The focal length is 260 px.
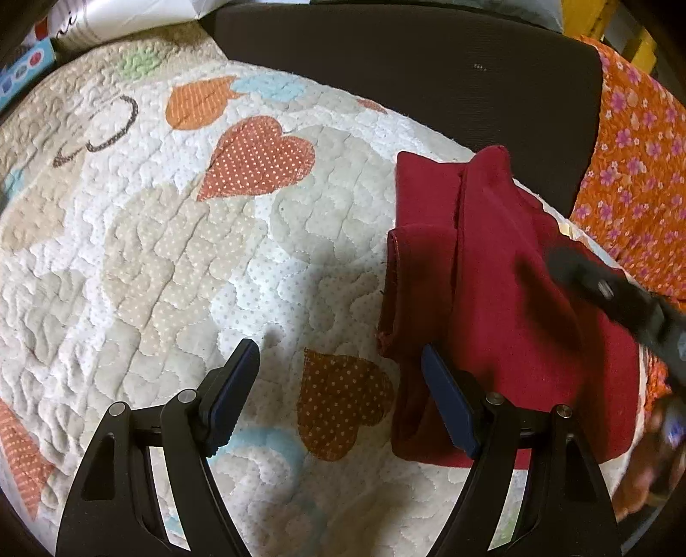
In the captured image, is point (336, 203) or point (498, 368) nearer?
point (498, 368)

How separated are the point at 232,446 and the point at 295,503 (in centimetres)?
4.7

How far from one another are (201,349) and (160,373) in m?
0.029

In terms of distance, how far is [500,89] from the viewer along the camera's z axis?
218mm

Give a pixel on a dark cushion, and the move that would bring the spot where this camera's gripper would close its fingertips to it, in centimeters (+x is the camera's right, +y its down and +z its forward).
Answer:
(407,73), offset (8.5, -29.4, 11.7)

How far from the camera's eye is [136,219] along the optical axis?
140mm

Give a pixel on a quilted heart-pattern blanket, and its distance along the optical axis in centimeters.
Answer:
[172, 240], 14.4 centimeters

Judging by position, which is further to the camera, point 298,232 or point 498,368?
point 298,232

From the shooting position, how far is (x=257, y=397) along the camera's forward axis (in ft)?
0.415

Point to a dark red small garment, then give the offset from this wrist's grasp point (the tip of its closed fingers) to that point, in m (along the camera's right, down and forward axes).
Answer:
(493, 274), offset (0.093, -0.038, 0.011)

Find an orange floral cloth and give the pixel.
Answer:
(635, 159)

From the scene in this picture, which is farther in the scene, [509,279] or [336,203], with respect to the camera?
[336,203]

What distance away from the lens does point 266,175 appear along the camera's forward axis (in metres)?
0.179

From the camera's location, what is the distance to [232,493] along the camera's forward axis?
0.098m

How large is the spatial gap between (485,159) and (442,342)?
0.152 metres

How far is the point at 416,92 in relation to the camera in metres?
0.264

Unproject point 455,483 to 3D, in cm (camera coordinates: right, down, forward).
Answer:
(7.6, 13.3, 12.4)

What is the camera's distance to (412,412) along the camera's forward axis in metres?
0.130

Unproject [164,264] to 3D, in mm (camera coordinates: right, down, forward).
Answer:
(-109, -10, 137)

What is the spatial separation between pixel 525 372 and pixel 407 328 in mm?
86

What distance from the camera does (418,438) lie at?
11.4cm
